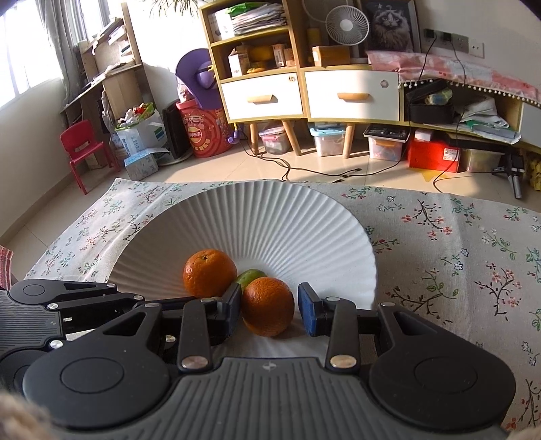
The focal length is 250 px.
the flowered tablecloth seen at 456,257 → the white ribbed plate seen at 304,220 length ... 14.0 cm.
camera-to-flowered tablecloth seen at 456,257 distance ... 16.9 cm.
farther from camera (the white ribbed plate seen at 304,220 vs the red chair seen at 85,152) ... The red chair.
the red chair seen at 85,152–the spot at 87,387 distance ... 197.6 cm.
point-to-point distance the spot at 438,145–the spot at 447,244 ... 83.5 cm.
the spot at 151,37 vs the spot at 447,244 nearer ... The spot at 447,244.
